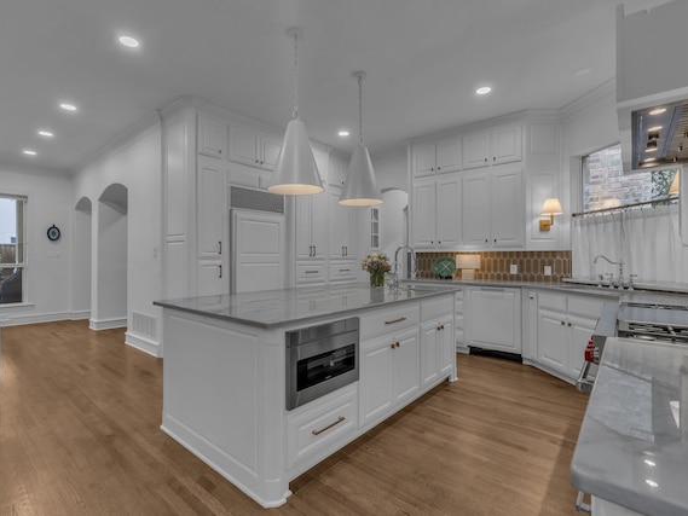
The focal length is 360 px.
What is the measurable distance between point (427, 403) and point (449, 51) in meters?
2.97

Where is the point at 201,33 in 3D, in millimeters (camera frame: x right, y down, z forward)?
(-1120, -1760, 2743)

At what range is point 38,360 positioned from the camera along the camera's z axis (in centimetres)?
405

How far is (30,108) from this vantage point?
3.98m

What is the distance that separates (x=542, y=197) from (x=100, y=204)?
6.51m

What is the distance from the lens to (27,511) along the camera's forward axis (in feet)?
5.35

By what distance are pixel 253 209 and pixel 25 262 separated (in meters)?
5.08

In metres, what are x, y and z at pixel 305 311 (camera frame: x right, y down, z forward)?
(-0.22, 0.29, 1.97)

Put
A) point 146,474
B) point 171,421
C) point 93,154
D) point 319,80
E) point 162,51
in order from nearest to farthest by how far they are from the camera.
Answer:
point 146,474
point 171,421
point 162,51
point 319,80
point 93,154

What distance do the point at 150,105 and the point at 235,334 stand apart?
11.4 feet

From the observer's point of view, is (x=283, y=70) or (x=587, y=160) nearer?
(x=283, y=70)

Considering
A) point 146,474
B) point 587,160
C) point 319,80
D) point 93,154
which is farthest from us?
point 93,154

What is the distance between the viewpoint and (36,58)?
3.01 m

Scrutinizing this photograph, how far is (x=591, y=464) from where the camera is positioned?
48cm

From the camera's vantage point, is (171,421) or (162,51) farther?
(162,51)

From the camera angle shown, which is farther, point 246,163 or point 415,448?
point 246,163

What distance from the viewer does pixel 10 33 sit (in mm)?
2655

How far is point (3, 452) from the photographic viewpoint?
6.96ft

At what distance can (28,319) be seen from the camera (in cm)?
627

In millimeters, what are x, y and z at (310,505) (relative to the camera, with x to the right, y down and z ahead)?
(-166, 1197, 1718)

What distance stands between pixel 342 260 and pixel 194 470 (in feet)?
13.7

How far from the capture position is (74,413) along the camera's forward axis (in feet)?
8.73

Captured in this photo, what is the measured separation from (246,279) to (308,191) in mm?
2032
